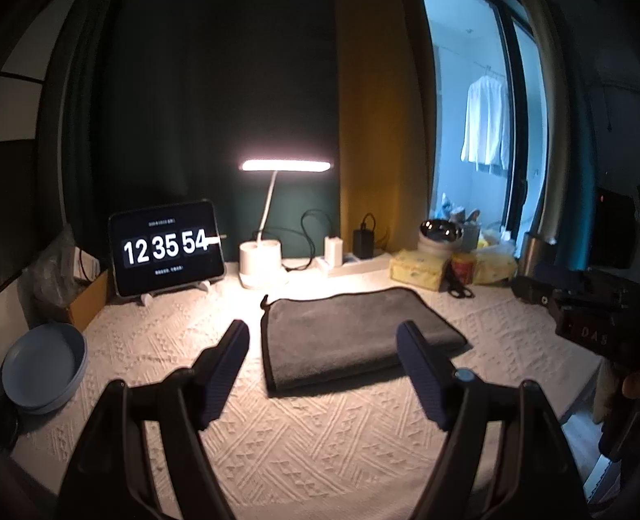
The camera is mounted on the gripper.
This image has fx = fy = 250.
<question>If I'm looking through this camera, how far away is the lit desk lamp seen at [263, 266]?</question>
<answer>52.8 cm</answer>
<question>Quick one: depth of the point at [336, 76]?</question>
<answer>45.9 cm</answer>
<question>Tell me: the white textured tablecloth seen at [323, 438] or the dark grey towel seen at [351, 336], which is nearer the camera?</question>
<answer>the white textured tablecloth</answer>
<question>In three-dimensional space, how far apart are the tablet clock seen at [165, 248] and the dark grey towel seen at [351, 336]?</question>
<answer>40.0 cm</answer>
